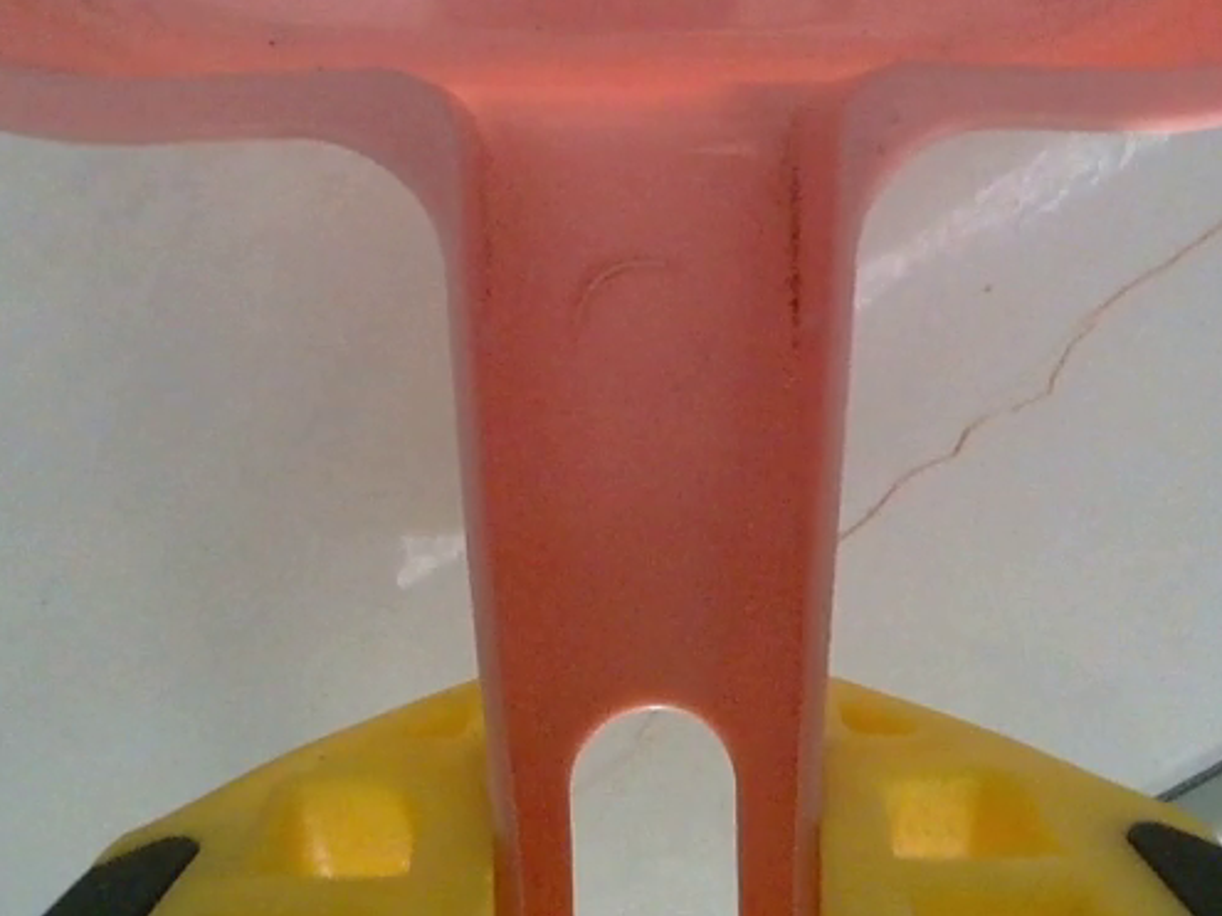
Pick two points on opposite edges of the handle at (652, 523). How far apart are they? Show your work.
True size ~ 2.6 cm
Edges: (470, 525), (835, 522)
Size in the image = sqrt((835 - 470)**2 + (525 - 522)**2) = 365 px
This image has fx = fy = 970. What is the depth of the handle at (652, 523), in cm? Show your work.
Distance from the camera = focal length * true size / size in the image = 970 * 2.6 / 365 = 6.9 cm
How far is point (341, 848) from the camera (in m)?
0.066
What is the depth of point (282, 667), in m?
0.117
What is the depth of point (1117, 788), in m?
0.066
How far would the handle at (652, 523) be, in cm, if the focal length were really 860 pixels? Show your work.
Distance from the camera = focal length * true size / size in the image = 860 * 2.6 / 365 = 6.1 cm
